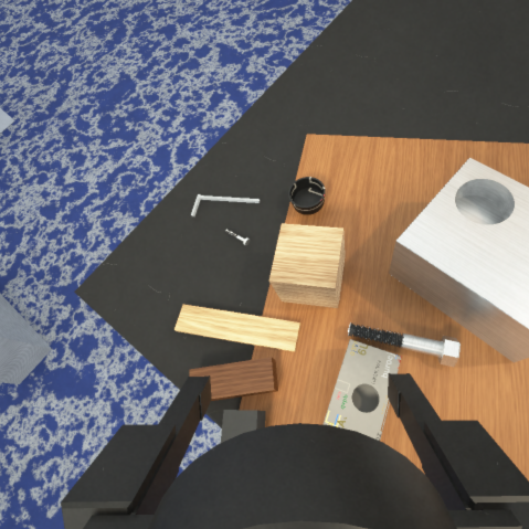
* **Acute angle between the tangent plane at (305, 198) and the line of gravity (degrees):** 90
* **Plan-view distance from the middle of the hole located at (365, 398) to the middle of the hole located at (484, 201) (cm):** 15.7
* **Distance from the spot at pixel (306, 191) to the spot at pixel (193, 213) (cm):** 11.6
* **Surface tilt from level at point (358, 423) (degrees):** 0
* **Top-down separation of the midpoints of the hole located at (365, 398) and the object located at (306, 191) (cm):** 18.6
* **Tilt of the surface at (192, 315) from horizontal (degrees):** 0
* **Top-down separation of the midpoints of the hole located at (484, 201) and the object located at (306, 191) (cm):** 14.2
